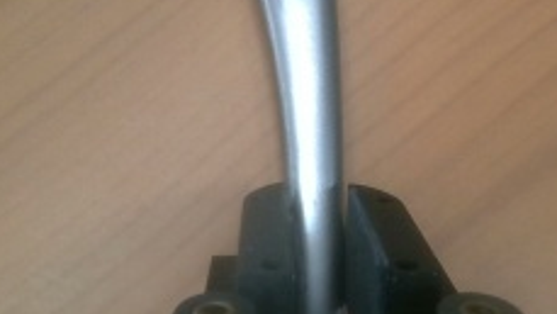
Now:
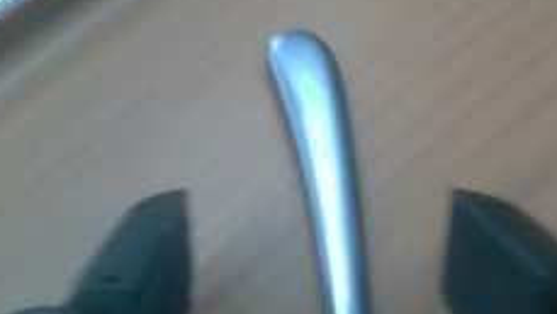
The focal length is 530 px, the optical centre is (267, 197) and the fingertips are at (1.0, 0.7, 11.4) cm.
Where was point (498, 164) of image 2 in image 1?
[528, 125]
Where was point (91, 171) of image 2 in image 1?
[50, 120]
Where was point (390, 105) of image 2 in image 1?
[407, 50]
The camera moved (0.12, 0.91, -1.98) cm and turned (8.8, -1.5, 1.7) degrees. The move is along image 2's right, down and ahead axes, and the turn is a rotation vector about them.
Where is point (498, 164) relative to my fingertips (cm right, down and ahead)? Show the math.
Same point in image 1: (528, 125)
Lens distortion: small
Corrected for the turn = (528, 125) rotated by (-8.8, 1.5, -1.7) degrees = (542, 199)
Parallax in x = 542 - 498 = 44 px
Pixels from centre = 542 - 267 = 275 px
Depth = (focal length * move right - pixels from centre * move ahead) / parallax = (530 * 0.12 - 275 * (-1.98)) / 44 = (63.6 - (-544.5)) / 44 = 608.1 / 44 = 13.8 cm
Right of the camera = (x - centre x) * depth / focal length = (498 - 267) * 13.8 / 530 = 6.0 cm
Down from the camera = (y - centre y) * depth / focal length = (164 - 197) * 13.8 / 530 = -0.9 cm
From the fingertips = (right, down, depth) - fingertips = (6.0, -0.9, 13.8) - (1.0, 0.7, 11.4) = (5.0, -1.6, 2.4) cm
Is that point where the fingertips would close? no
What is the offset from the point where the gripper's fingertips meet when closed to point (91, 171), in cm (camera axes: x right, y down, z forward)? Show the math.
Same point in image 1: (50, 120)
Lens distortion: small
Corrected for the turn = (50, 120) rotated by (-8.8, 1.5, -1.7) degrees = (67, 208)
Parallax in y = 208 - 171 = 37 px
Pixels from centre = 208 - 197 = 11 px
Depth = (focal length * move down - pixels from centre * move ahead) / parallax = (530 * 0.91 - 11 * (-1.98)) / 37 = (482.3 - (-21.78)) / 37 = 504.08 / 37 = 13.6 cm
Right of the camera = (x - centre x) * depth / focal length = (91 - 267) * 13.6 / 530 = -4.5 cm
Down from the camera = (y - centre y) * depth / focal length = (171 - 197) * 13.6 / 530 = -0.7 cm
From the fingertips = (right, down, depth) - fingertips = (-4.5, -0.7, 13.6) - (1.0, 0.7, 11.4) = (-5.5, -1.4, 2.2) cm
Is that point where the fingertips would close? no
